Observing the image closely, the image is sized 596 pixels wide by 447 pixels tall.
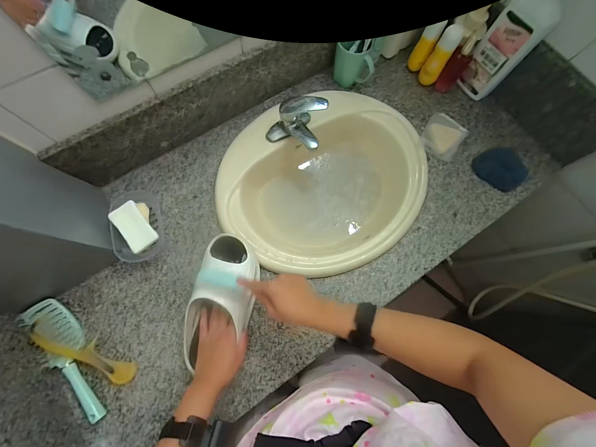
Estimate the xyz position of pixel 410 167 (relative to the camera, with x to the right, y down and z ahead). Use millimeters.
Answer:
(278, -138, 659)

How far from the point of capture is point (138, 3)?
29.50 inches

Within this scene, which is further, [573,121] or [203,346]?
[573,121]

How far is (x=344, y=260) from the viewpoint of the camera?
598mm

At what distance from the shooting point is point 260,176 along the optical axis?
2.159 feet

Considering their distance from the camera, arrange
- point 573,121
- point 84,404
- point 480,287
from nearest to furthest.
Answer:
1. point 84,404
2. point 573,121
3. point 480,287

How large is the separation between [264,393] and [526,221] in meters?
0.916

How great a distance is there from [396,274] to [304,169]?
349 mm

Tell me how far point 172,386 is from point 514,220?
107.3cm

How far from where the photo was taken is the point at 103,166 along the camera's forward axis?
0.574 m

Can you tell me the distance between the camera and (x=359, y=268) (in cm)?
59.7

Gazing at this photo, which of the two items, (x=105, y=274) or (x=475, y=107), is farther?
(x=475, y=107)

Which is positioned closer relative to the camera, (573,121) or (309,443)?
(309,443)

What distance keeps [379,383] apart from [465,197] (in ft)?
1.542

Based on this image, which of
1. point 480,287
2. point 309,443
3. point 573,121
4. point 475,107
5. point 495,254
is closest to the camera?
point 309,443

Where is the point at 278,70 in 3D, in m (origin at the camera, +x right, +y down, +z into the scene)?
(-0.046, -0.368, 0.640)

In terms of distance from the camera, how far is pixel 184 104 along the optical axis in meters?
0.565

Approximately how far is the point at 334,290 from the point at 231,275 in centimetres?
22.8

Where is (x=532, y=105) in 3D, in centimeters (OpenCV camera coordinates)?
(57.0, -28.8, 64.6)

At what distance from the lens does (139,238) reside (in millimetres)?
533

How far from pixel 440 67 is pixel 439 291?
3.230 ft

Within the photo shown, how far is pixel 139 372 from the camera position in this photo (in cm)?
52.4

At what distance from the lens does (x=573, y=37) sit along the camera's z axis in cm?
56.7
